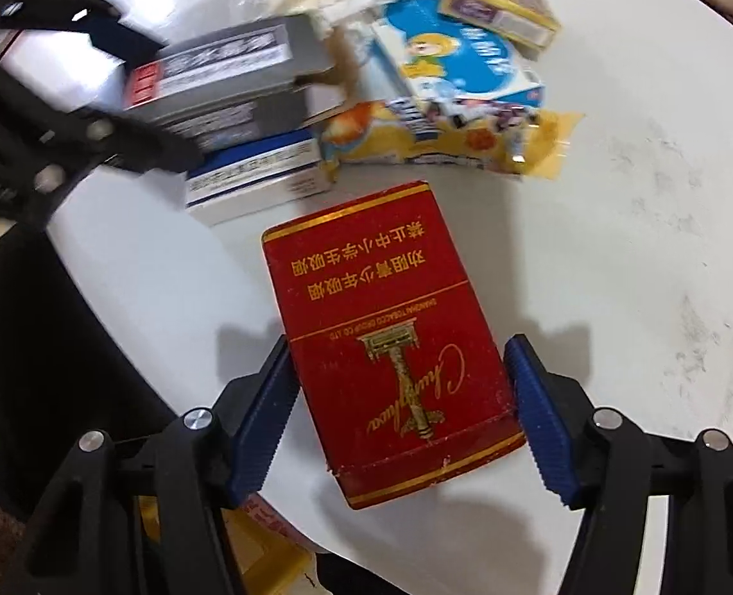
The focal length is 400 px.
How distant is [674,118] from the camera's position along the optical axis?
0.155m

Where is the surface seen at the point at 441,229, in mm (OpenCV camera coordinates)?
(21, -19, 111)

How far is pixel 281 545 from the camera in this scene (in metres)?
0.570

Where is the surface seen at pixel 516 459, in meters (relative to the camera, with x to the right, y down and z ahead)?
(0.055, 0.064, 0.135)

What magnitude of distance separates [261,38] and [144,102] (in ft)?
0.177

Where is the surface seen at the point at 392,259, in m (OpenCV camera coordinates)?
(0.007, -0.011, 0.110)

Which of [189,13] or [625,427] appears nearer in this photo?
[625,427]

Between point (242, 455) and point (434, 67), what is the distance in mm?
159

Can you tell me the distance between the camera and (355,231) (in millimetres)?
112

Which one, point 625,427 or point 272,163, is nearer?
point 625,427

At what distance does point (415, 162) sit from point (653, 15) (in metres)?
0.234

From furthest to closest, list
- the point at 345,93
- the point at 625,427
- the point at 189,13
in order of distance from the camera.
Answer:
1. the point at 189,13
2. the point at 345,93
3. the point at 625,427

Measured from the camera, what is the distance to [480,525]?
0.432 feet

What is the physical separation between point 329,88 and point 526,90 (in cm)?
8.5

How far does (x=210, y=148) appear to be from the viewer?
0.444 feet

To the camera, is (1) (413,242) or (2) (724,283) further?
(2) (724,283)

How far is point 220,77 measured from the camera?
12.1cm

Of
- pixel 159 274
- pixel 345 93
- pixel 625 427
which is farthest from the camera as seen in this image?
pixel 159 274

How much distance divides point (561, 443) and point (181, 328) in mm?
149

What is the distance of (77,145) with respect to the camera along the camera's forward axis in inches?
3.43

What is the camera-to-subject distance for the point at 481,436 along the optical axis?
10.0cm

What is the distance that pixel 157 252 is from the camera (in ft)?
0.547

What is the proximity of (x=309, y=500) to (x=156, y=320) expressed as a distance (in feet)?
0.328
